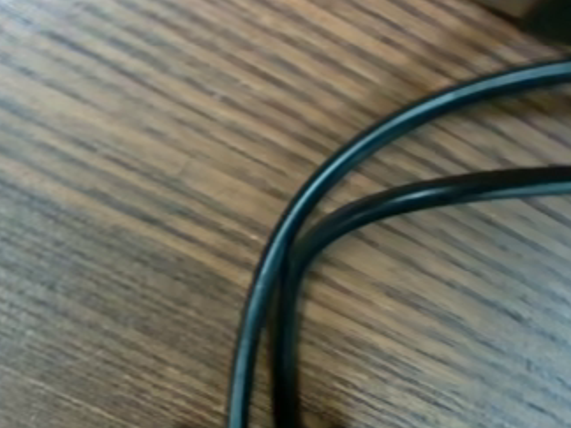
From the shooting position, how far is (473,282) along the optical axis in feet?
0.283

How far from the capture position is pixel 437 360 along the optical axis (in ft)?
0.295

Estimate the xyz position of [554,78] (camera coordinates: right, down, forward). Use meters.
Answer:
(0.035, -0.018, 0.077)

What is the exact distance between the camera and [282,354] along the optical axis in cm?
8.9

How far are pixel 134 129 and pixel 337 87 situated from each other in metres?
0.029

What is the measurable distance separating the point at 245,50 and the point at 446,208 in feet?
0.118

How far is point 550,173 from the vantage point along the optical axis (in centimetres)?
8.2

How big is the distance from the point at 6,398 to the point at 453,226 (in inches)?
3.04

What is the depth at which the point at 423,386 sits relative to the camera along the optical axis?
3.58 inches

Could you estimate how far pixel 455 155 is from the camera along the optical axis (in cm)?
8.1

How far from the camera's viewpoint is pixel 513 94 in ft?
0.260

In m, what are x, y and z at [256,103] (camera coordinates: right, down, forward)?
(-0.004, -0.015, 0.079)

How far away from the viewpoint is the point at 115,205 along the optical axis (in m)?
0.083

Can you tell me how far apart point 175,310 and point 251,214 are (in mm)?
20

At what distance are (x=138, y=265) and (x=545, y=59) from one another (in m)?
0.064

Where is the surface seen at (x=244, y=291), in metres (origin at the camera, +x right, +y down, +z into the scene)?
(-0.006, 0.012, 0.087)

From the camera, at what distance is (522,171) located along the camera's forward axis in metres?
0.082
